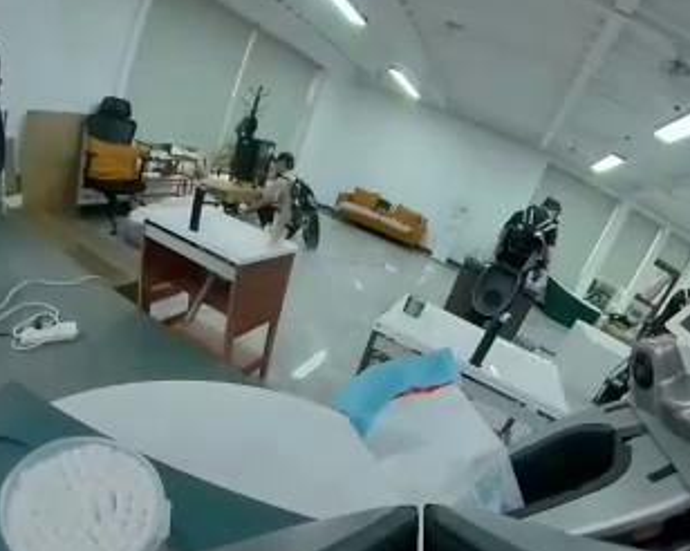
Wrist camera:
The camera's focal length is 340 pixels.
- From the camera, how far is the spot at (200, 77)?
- 14.4 feet or so.
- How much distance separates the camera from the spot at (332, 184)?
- It's 20.6 feet away.
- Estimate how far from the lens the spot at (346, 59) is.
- Close to 19.0 feet.
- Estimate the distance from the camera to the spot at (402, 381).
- Around 0.5 feet.
